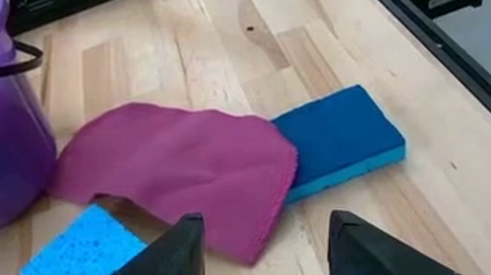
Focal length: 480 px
forward distance from fingertips along the tool axis to the dark blue sponge at column 339, row 140 - 0.195 meters.
the dark blue sponge at column 339, row 140 L/R of the gripper - Right.
